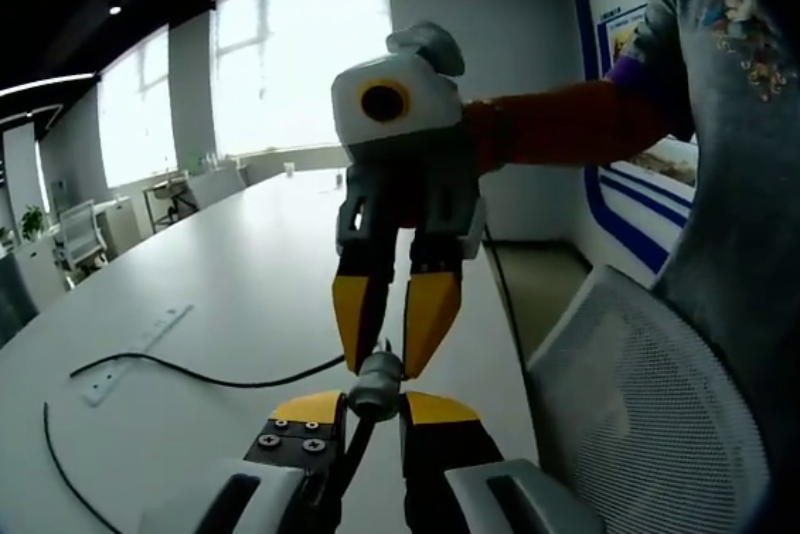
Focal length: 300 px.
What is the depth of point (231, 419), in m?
0.28
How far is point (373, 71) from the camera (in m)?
0.14
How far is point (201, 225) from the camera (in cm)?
103.4
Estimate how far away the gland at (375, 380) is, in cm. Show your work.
Real size ≈ 1.7 cm
Opposite edges: (357, 376), (399, 385)
Apparent size = sqrt((399 - 357)^2 + (385 - 376)^2) = 43 px
Distance = focal length * real size / apparent size = 300 * 1.7 / 43 = 11.9 cm
